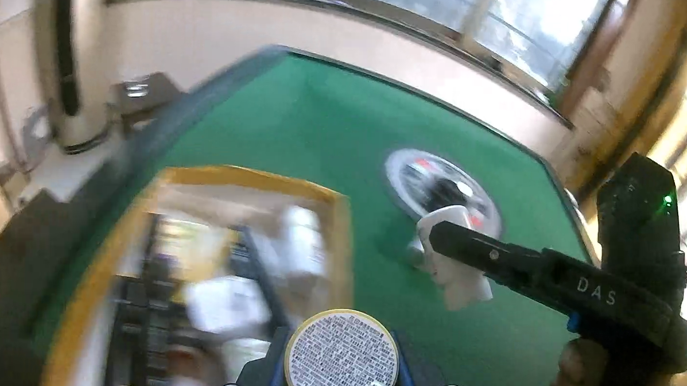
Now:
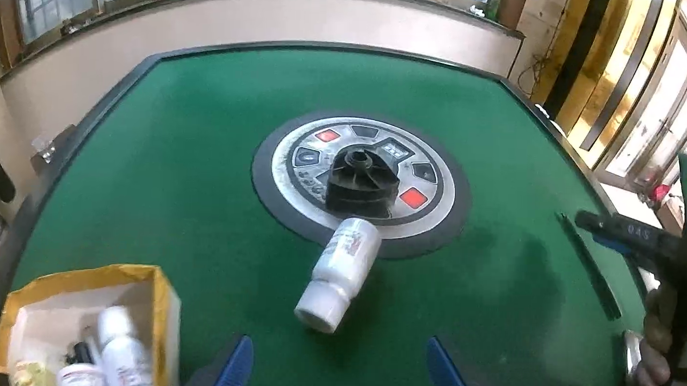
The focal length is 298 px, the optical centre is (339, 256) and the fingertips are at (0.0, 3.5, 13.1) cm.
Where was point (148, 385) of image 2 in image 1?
[328, 263]
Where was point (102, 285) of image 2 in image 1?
[283, 192]
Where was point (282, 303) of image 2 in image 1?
[397, 249]
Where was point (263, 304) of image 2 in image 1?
[387, 246]
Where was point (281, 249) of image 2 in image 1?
[399, 221]
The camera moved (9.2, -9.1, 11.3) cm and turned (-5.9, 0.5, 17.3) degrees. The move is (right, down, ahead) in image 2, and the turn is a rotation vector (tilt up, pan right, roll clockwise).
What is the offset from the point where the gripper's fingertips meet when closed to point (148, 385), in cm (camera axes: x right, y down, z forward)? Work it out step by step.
Match in image 1: (328, 263)
Lens distortion: too large to triangulate
Estimated depth ≈ 13.4 cm
Right of the camera ≈ -11.0 cm
Down from the camera ≈ 7.5 cm
From the fingertips = (right, down, depth) - fingertips = (-11.0, 7.5, 13.4) - (0.0, 3.5, 13.1) = (-11.0, 4.0, 0.3) cm
Between the fingers? no
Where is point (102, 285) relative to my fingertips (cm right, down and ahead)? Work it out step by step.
Match in image 1: (283, 192)
Lens distortion: too large to triangulate
Estimated depth ≈ 16.1 cm
Right of the camera ≈ -16.8 cm
Down from the camera ≈ 2.1 cm
From the fingertips = (right, down, depth) - fingertips = (-16.8, 2.1, 16.1) - (0.0, 3.5, 13.1) = (-16.8, -1.4, 3.0) cm
Between the fingers? no
